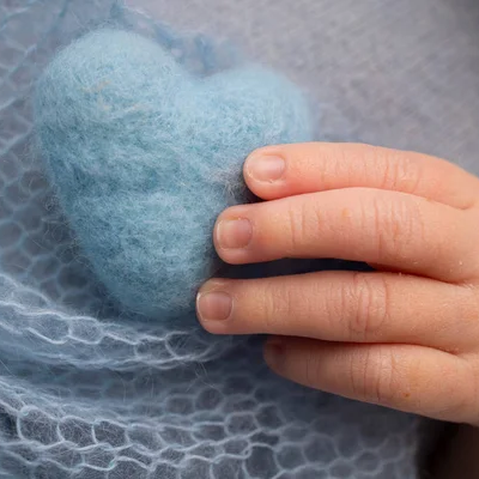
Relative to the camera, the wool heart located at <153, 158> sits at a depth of 11.6 centimeters.
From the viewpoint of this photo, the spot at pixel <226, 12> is 14.4 centimeters away.
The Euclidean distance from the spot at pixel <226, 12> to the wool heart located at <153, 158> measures 3.8 centimeters.
